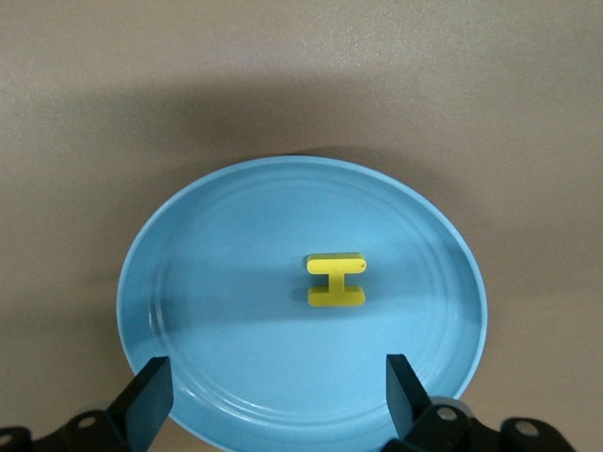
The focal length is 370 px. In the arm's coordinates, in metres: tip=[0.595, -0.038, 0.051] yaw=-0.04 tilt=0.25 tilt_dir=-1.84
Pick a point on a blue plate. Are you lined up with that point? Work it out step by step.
Blue plate: pixel (279, 374)
Spot straight below the gripper: (289, 299)
Error right in the image ≈ -0.008 m
Error up in the image ≈ -0.055 m
Image right, in the arm's axes = (cos(yaw), sin(yaw)) = (cos(-0.04), sin(-0.04)) = (0.999, -0.040)
Image up, in the arm's axes = (-sin(yaw), cos(yaw)) = (0.040, 0.999)
Move = error right * image right + error up * image up = -0.008 * (0.999, -0.040) + (-0.055) * (0.040, 0.999) = (-0.010, -0.055) m
Target = tip + move = (0.595, -0.038) + (-0.010, -0.055) = (0.585, -0.093) m
Distance to move = sqrt((-0.010)^2 + (-0.055)^2) = 0.056 m
Lined up (within 0.02 m)? 0.056 >= 0.02, so no
